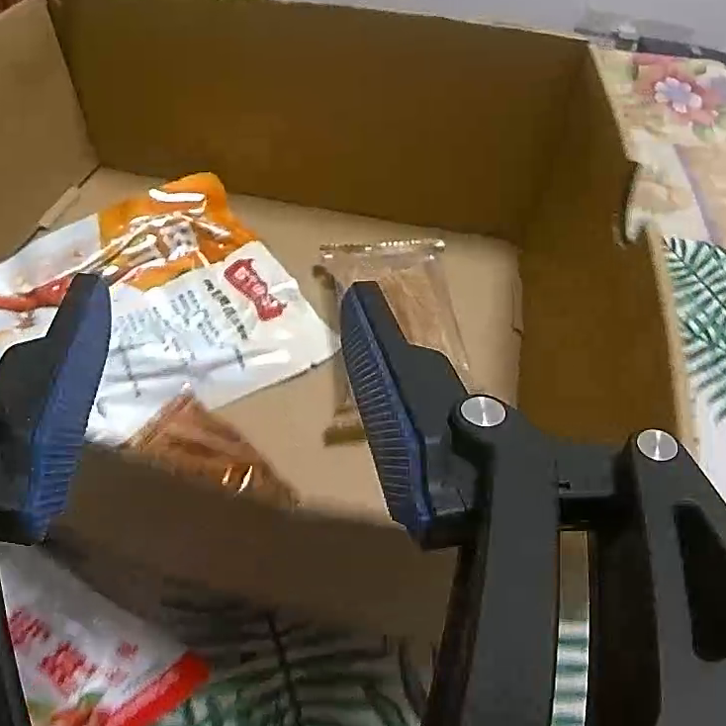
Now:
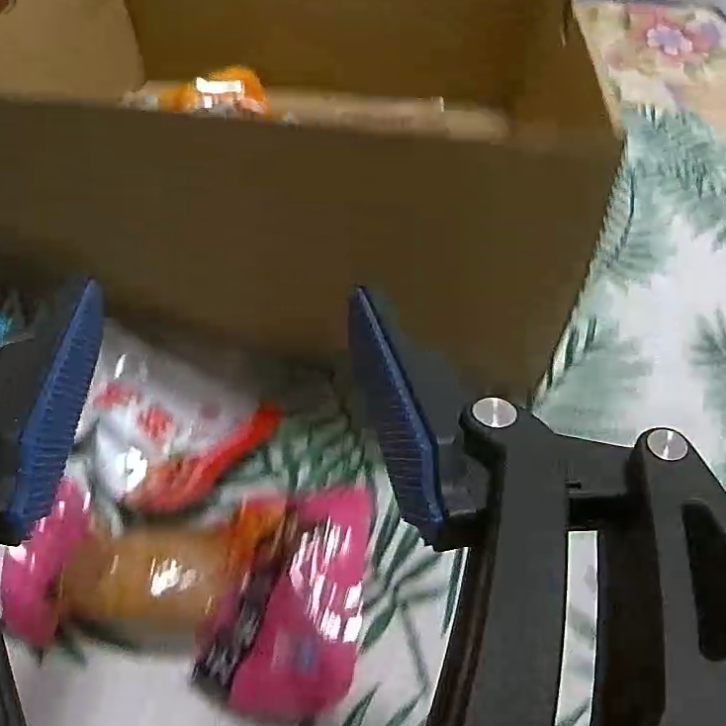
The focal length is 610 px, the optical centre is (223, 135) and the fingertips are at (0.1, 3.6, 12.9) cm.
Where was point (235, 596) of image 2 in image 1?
out of view
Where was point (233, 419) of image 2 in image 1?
[154, 662]
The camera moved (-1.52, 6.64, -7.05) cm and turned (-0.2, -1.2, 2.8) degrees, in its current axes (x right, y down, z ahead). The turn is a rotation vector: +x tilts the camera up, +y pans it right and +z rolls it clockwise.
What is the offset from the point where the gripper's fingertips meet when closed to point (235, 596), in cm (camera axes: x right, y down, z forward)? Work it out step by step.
Same point in image 1: out of view, so can't triangulate
Depth by eye ≈ 13.8 cm
Right of the camera ≈ 0.4 cm
Down from the camera ≈ 13.2 cm
Offset = (right, down, depth) - fingertips = (0.4, 13.2, 13.8) - (0.1, 3.6, 12.9) = (0.3, 9.6, 0.9) cm
Between the fingers? no
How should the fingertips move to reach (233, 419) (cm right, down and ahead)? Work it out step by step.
Same point in image 1: (154, 662)
Lens distortion: too large to triangulate
Depth by eye ≈ 22.0 cm
Right of the camera ≈ 0.4 cm
Down from the camera ≈ 11.1 cm
Offset = (right, down, depth) - fingertips = (0.4, 11.1, 22.0) - (0.1, 3.6, 12.9) = (0.3, 7.5, 9.1) cm
Between the fingers? no
